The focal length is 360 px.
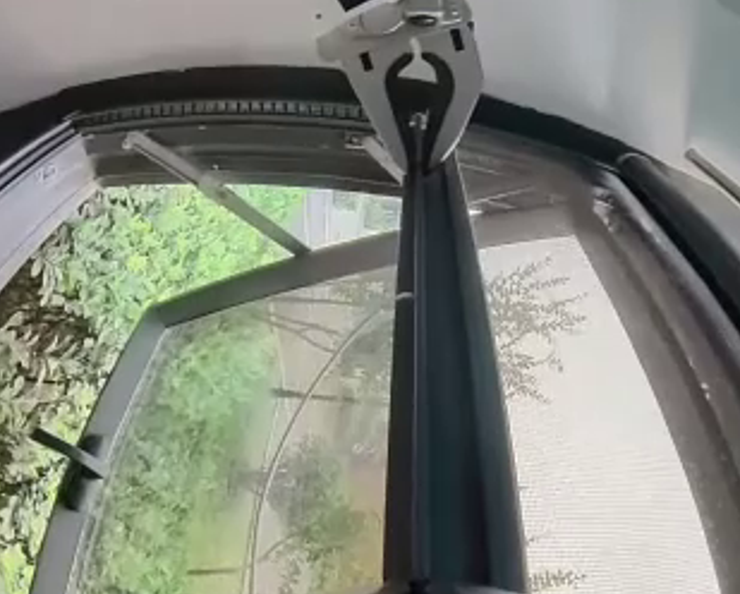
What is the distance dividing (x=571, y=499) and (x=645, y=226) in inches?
12.30

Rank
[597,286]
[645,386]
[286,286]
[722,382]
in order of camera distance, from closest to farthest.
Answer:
[722,382] < [645,386] < [597,286] < [286,286]

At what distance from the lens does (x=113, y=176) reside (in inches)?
21.52

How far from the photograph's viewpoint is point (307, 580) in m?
0.243

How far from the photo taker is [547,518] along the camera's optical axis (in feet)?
0.773

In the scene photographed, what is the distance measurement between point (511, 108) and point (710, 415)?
1.354ft

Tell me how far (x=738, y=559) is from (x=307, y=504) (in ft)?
1.209

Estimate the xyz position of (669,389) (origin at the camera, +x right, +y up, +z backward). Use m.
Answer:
(0.272, -0.068, -0.261)

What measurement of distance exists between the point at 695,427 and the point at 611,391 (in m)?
0.089

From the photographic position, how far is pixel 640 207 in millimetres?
380

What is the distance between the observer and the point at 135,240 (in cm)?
77.4

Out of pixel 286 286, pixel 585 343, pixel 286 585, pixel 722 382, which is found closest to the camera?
pixel 722 382

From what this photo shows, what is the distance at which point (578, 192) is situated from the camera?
18.83 inches

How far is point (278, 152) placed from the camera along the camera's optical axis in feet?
1.676

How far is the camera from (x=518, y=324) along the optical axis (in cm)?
40.3

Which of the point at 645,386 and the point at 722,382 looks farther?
the point at 645,386

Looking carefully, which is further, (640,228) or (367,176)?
(367,176)

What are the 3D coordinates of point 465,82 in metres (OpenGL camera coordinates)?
(0.064, 0.159, -0.258)

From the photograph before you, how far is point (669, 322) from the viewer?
28.1 centimetres

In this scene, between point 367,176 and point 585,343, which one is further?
point 367,176

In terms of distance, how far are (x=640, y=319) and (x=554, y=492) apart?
207 mm

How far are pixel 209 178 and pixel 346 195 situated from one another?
0.198 m

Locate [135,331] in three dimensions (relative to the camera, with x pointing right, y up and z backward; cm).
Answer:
(-43.3, -4.3, -63.2)
